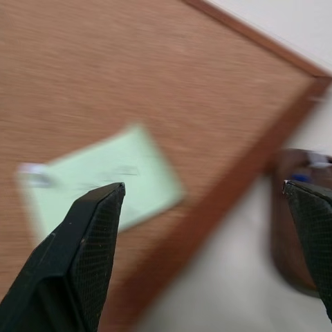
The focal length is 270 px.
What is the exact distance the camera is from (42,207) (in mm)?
140

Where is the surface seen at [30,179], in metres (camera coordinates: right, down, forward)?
(-0.072, 0.007, 0.148)

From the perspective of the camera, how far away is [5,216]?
136mm

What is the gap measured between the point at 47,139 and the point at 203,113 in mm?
102

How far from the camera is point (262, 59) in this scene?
0.766 feet

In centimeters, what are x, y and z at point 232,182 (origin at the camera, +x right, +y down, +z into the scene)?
(4.0, 1.0, 16.0)

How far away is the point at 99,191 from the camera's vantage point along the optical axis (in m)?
0.092

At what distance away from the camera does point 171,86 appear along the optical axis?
20.0cm

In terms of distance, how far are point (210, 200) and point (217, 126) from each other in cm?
5.7

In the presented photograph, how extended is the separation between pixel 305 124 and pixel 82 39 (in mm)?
188

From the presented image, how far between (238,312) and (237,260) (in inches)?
0.97

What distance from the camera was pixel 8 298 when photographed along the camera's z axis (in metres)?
0.057

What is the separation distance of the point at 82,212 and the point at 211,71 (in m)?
0.176

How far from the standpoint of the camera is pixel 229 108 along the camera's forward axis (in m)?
0.195

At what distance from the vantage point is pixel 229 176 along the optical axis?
6.42 inches

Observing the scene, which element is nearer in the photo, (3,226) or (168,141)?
(3,226)

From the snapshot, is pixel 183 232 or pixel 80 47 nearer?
pixel 183 232

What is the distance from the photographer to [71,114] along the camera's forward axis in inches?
6.89

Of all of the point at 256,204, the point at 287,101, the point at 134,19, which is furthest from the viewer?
the point at 134,19

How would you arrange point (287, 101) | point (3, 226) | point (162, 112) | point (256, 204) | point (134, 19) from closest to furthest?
point (3, 226) < point (256, 204) < point (162, 112) < point (287, 101) < point (134, 19)

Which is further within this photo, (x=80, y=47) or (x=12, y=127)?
(x=80, y=47)

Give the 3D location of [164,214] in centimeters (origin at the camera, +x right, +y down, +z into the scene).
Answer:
(0.0, 2.6, 14.5)
